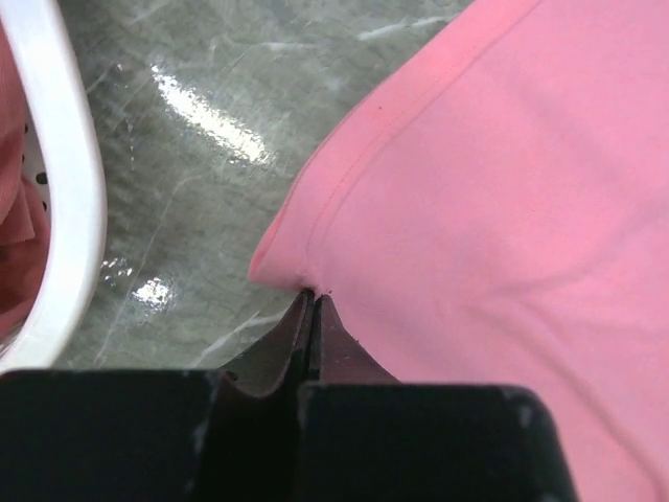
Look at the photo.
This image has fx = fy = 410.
Operator: From this vantage point, how far off is point [48, 92]? Answer in a sentence.
Robot: In this image, the depth of point [48, 92] is roughly 3.8 inches.
Operator: Kindly provide the distance between point [237, 228] and point [48, 92]. Answer in a sentence.
Robot: The direct distance between point [237, 228] and point [48, 92] works out to 4.2 inches.
Operator: Depth of point [397, 337] from the viewer? Answer in a sentence.
Robot: The distance between the lens and point [397, 337] is 8.7 inches.
Operator: Say the depth of point [564, 154]. Answer in a sentence.
Robot: From where the picture was taken, point [564, 154] is about 8.7 inches away.
Operator: Determine the distance from point [397, 337] to point [304, 283]. Answer in a sentence.
Robot: The segment joining point [397, 337] and point [304, 283] has a length of 2.4 inches.
